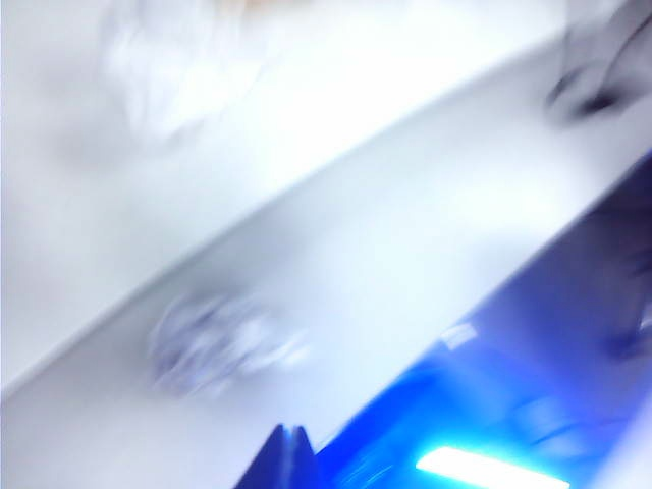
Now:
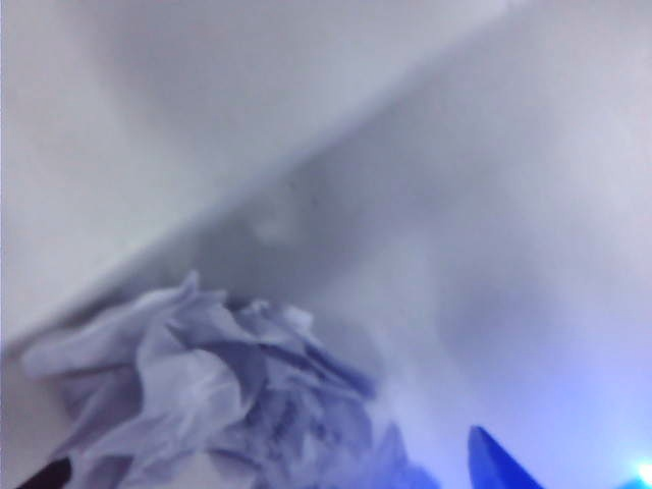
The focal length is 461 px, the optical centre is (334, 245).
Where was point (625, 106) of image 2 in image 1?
[373, 204]
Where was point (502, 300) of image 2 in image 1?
[338, 286]
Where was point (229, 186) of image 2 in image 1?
[213, 244]
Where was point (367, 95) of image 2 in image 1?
[270, 205]
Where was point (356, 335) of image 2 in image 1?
[275, 307]
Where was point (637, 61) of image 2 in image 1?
[375, 187]
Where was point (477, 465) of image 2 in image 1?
on the gripper
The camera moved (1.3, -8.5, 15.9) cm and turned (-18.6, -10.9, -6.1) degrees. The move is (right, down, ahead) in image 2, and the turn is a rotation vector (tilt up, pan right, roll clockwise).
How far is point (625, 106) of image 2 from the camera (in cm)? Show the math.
In image 1: (373, 204)
Lens distortion: small
With the camera's turn undone = (373, 204) rotated by (18.6, 10.9, 6.1) degrees = (486, 48)
Parallax in x = 486 − 625 = -139 px
Pixels from centre = 486 − 334 = 152 px
Depth = (focal length × move right − pixels from centre × move ahead) ÷ parallax = (461 × 1.3 − 152 × 15.9) ÷ (-139) = (599.3 − 2416.8) ÷ (-139) = -1817.5 ÷ (-139) = 13.1 cm
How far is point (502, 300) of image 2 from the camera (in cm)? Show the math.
In image 1: (338, 286)
Lens distortion: small
With the camera's turn undone = (338, 286) rotated by (18.6, 10.9, 6.1) degrees = (432, 138)
Parallax in y = 138 − 300 = -162 px
Pixels from centre = 138 − 245 = -107 px
Depth = (focal length × move down − pixels from centre × move ahead) ÷ parallax = (461 × (-8.5) − (-107) × 15.9) ÷ (-162) = (-3918.5 − (-1701.3)) ÷ (-162) = -2217.2 ÷ (-162) = 13.7 cm
